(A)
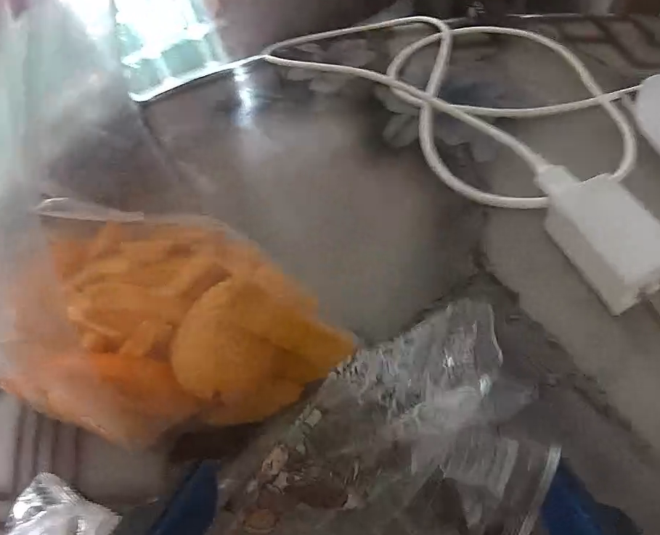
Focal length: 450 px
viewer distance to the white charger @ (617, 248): 0.13 meters
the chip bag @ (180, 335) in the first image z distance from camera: 0.12 meters
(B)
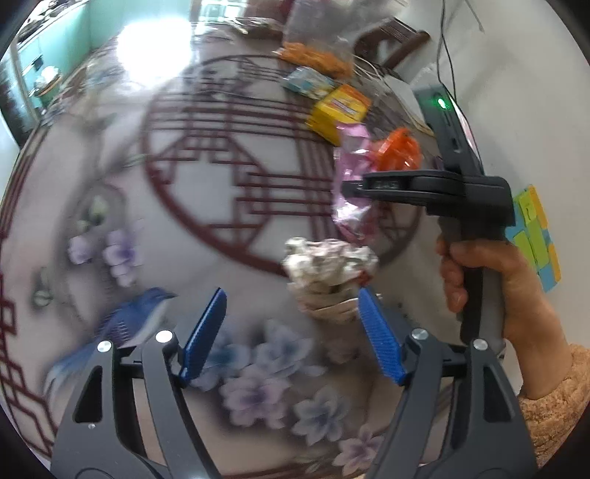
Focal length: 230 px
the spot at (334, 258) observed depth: 0.16 meters
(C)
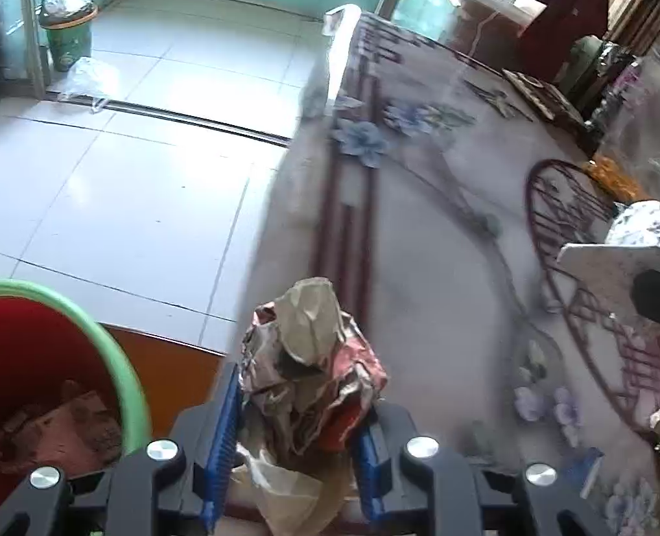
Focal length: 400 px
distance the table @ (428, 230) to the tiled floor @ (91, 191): 1.14 meters
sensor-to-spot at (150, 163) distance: 1.21 meters
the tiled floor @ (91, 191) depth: 1.08 meters
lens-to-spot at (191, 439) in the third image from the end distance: 0.14 meters
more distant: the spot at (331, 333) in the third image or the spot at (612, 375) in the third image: the spot at (612, 375) in the third image
